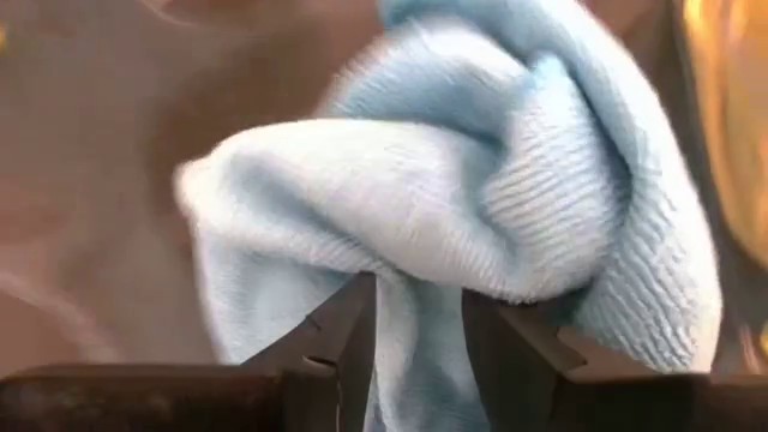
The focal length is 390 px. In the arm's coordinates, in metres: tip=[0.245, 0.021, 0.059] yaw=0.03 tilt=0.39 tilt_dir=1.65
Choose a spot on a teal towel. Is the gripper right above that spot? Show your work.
Teal towel: at (481, 180)
Where the gripper would land: (423, 284)
Offset right in the picture ≈ 0.011 m
Offset up in the picture ≈ 0.026 m
Picture right, in the arm's axes = (cos(yaw), sin(yaw)) = (cos(0.03), sin(0.03)) = (1.000, 0.030)
Picture up, in the arm's axes = (-sin(yaw), cos(yaw)) = (-0.030, 1.000)
Move = offset right × picture right + offset up × picture up = 0.011 × (1.000, 0.030) + 0.026 × (-0.030, 1.000) = (0.010, 0.026) m
Target = tip + move = (0.245, 0.021) + (0.010, 0.026) = (0.255, 0.047) m
Length of the move = √(0.010² + 0.026²) = 0.028 m
Lined up (within 0.02 m)? 0.028 ≥ 0.02, so no
